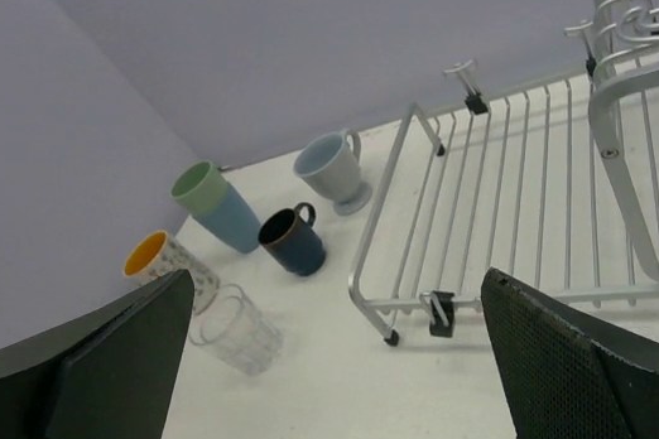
The real-world width of the navy mug seen at (x=287, y=236) is close to 7 centimeters.
The distance between the lens and the navy mug seen at (x=287, y=236) is 62 centimeters.
